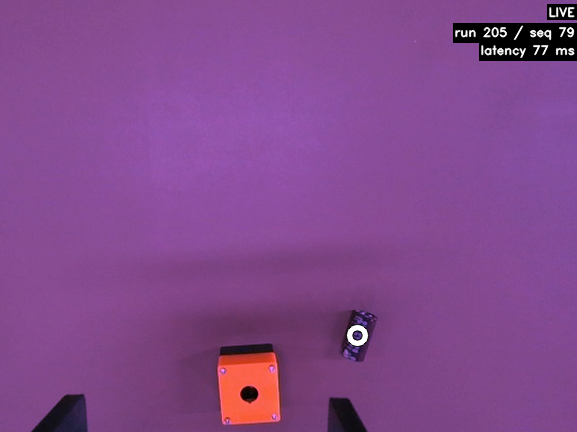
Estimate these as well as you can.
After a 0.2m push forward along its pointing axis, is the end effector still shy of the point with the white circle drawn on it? Yes
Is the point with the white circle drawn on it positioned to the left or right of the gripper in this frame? Right
